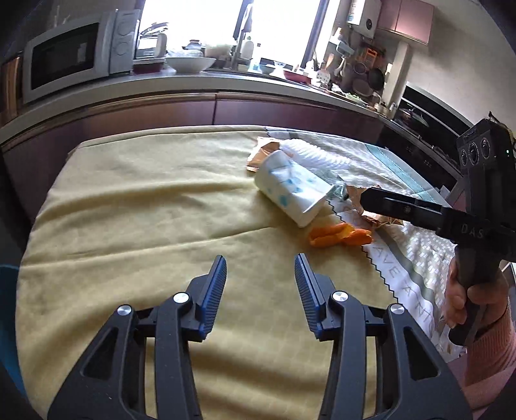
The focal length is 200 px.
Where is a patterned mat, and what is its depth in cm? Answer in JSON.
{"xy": [419, 258], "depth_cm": 21.5}
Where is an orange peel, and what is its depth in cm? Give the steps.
Location: (339, 237)
Edges: (339, 222), (340, 244)
Span in pixels = sqrt((340 - 339)**2 + (244 - 222)**2) = 22 px
Real span ~ 2.3 cm
Distance = focal length * real span / span in pixels = 200 * 2.3 / 22 = 20.9 cm
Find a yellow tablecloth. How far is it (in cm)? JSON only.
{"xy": [145, 210], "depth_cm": 17.5}
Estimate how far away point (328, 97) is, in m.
0.809
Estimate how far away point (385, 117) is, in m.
1.286
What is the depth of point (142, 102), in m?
0.396
